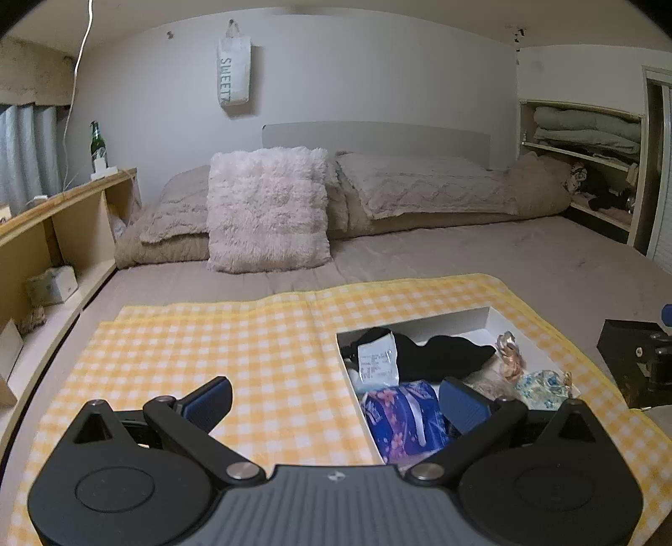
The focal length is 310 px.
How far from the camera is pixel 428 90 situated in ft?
3.928

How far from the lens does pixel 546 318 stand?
0.610m

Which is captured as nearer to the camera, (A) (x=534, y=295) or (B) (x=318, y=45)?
(A) (x=534, y=295)

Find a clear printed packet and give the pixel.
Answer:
(376, 362)

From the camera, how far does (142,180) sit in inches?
43.07

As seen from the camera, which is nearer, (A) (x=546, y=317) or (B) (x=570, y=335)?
(B) (x=570, y=335)

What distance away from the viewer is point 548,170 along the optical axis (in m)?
1.251

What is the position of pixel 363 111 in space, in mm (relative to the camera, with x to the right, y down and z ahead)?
(127, -868, 1196)

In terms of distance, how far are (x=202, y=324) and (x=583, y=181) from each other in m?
1.831

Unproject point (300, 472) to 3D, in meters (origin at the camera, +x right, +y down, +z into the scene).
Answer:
(-0.007, 0.035, 0.060)

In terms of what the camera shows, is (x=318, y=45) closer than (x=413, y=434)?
No

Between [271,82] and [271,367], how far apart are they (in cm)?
116.0

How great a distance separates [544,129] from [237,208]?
65.24 inches

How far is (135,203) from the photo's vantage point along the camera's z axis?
3.584ft

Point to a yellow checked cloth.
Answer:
[261,348]

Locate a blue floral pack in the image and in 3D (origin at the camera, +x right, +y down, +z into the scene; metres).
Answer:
(402,420), at (0.079, 0.132, 0.344)

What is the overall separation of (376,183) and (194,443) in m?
1.114

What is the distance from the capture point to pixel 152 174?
109.7 cm

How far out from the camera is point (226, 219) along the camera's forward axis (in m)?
0.837

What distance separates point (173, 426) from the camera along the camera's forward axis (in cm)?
7.5
